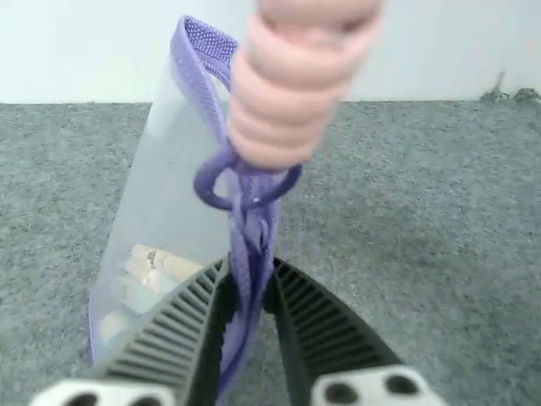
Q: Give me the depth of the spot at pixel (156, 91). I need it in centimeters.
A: 44.5 cm from the camera.
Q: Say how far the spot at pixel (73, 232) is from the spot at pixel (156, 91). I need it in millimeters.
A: Approximately 201 mm.
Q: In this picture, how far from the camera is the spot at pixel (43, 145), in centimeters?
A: Estimated at 37.7 cm.
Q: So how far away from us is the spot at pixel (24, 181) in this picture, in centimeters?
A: It's roughly 34.5 cm from the lens.
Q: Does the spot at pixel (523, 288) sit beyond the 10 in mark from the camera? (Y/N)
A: Y
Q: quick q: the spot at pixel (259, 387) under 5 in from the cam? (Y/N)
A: N
